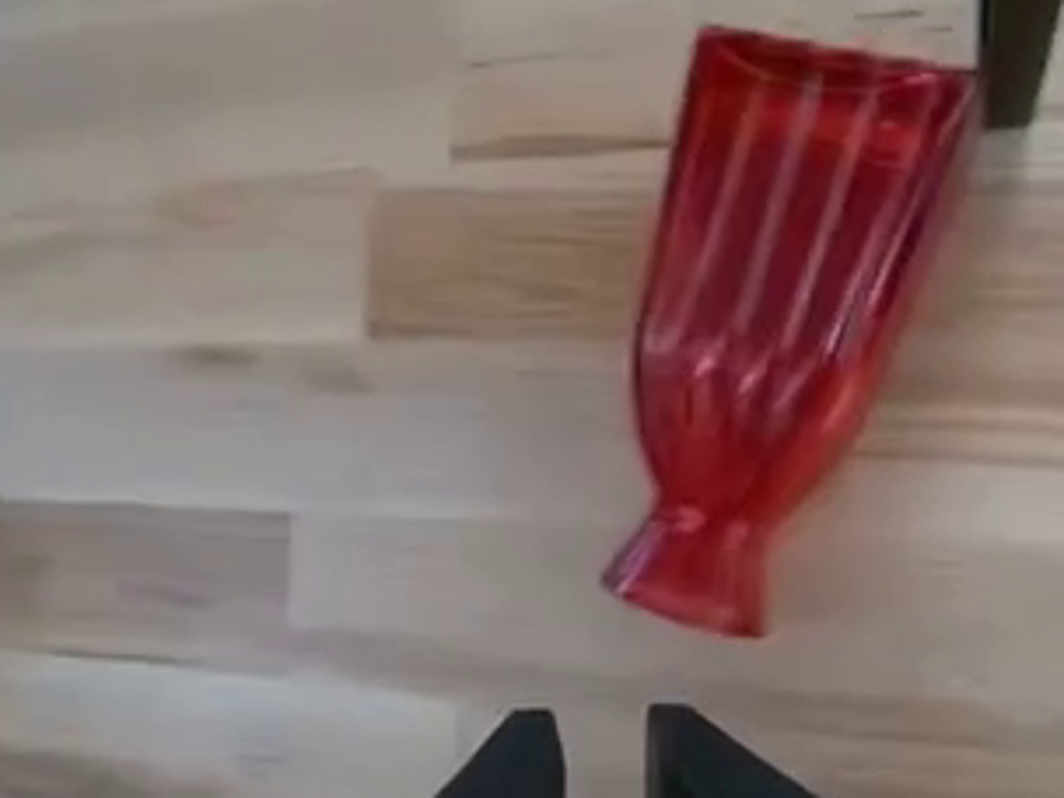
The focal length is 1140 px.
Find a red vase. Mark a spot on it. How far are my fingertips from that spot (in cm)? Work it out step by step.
Where the fingertips would meet: at (605, 757), depth ≈ 10.9 cm
Red vase: at (827, 134), depth ≈ 20.2 cm
Ahead = object depth − fingertip depth = 20.2 − 10.9 = 9.3 cm
Right of the fingertips ≈ 4.9 cm
Down from the fingertips ≈ -9.5 cm
Total distance = √(ahead² + right² + down²) = √(9.3² + 4.9² + (-9.5)²) = 14.2 cm
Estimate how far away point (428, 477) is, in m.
0.28
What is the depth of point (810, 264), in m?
0.21
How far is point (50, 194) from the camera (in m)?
0.32
